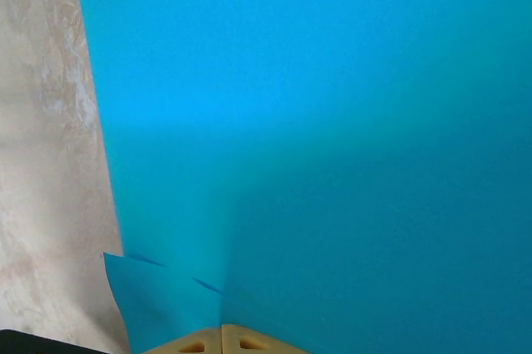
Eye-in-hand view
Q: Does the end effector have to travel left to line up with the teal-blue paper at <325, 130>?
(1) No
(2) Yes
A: 1
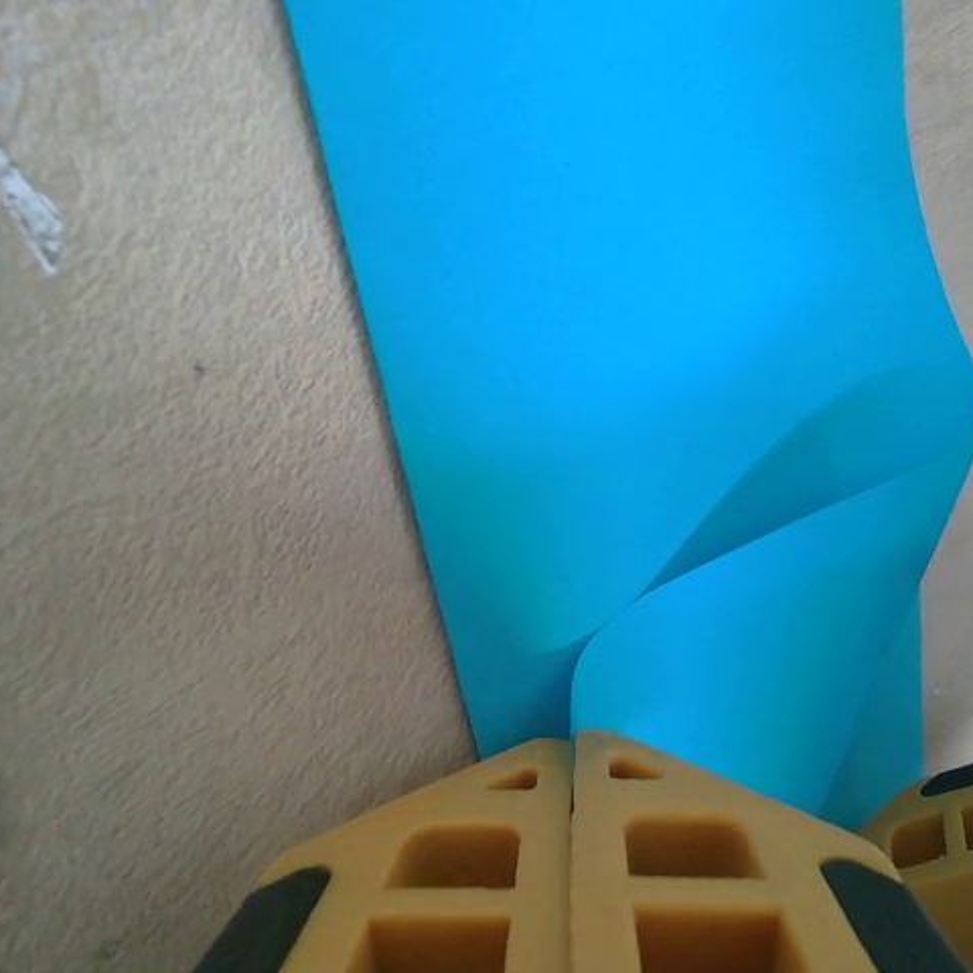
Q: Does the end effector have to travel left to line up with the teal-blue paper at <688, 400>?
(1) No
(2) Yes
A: 1
